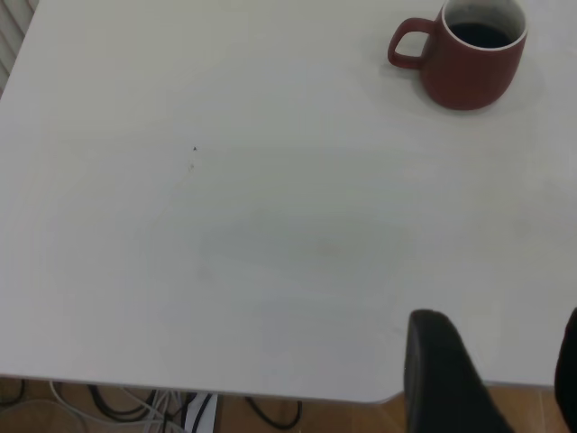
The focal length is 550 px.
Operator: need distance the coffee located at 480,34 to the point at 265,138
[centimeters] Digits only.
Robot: 24.7
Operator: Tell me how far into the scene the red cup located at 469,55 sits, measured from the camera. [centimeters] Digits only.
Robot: 52.7
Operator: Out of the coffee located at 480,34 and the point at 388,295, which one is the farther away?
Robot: coffee located at 480,34
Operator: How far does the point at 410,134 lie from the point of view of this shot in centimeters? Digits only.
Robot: 58.0
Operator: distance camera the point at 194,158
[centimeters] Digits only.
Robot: 57.6
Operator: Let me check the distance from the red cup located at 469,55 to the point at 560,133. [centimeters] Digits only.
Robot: 13.6
